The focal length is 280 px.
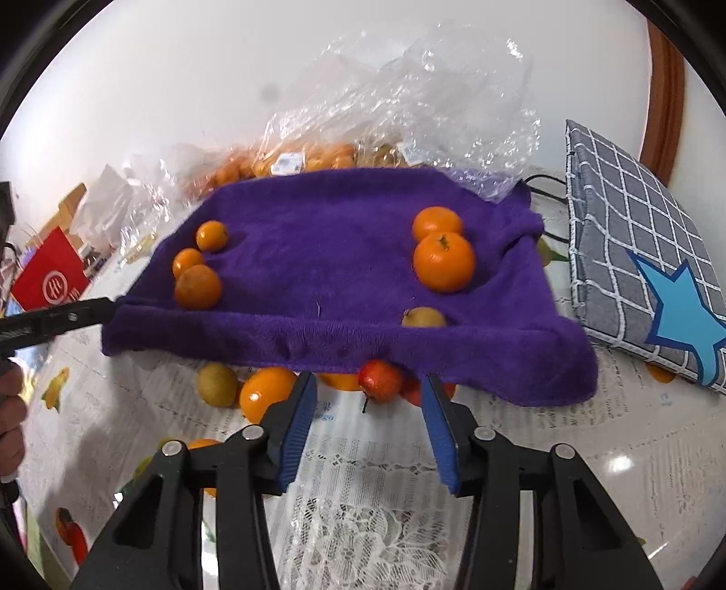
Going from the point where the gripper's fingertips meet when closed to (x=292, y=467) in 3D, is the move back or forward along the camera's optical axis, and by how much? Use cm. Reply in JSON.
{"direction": "back", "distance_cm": 5.6}

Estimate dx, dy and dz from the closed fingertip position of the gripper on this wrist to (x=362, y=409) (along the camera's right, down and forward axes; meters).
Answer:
(-0.004, 0.019, 0.019)

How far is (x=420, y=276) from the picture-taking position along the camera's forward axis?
0.184 metres

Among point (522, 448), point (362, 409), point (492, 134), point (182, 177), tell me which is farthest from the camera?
point (182, 177)

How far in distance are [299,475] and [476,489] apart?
97mm

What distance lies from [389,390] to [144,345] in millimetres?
209

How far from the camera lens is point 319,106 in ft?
1.100

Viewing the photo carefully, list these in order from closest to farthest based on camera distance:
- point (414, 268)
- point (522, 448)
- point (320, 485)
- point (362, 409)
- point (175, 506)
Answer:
point (175, 506) < point (522, 448) < point (320, 485) < point (362, 409) < point (414, 268)

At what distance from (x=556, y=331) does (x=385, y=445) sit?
10.6 centimetres

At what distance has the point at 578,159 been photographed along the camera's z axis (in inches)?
8.60

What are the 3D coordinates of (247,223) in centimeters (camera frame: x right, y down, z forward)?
(-13.5, -9.5, 28.4)

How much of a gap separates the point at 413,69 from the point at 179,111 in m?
0.478

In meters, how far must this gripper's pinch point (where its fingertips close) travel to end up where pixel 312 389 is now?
0.031

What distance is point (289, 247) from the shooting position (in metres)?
0.244

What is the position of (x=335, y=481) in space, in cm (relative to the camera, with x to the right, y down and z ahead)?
(-1.6, 8.7, 12.2)

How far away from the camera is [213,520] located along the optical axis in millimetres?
104

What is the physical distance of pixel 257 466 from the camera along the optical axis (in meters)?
0.066

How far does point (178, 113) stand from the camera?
1.222ft

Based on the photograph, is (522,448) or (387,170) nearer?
(522,448)

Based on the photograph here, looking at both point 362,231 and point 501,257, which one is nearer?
point 501,257

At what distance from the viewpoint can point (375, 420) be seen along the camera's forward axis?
0.143 meters

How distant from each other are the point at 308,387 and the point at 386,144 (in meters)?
0.310

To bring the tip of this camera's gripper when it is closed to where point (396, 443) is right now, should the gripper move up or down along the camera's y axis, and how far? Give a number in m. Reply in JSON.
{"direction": "down", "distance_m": 0.033}

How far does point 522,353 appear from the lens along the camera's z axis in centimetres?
12.2

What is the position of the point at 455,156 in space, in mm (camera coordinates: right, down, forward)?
(90, -156, 248)

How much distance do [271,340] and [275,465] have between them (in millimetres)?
90

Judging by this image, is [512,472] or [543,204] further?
[543,204]
